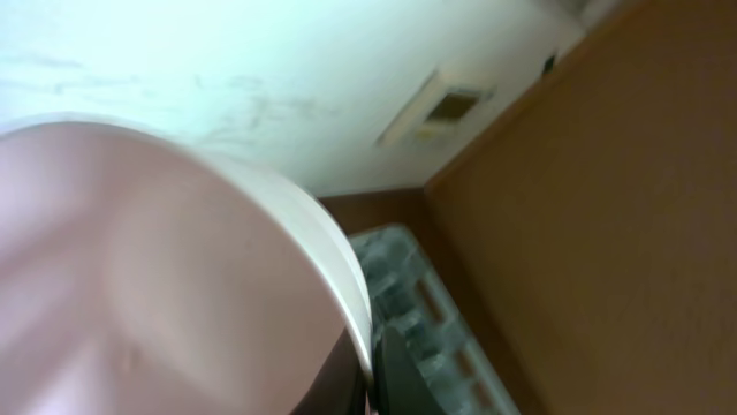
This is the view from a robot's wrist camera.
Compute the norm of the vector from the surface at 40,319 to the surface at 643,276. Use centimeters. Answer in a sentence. It's about 64.2cm.
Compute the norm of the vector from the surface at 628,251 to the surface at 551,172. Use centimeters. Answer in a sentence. It's about 15.7cm.
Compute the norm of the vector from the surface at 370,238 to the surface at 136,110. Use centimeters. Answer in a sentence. It's about 27.2cm.
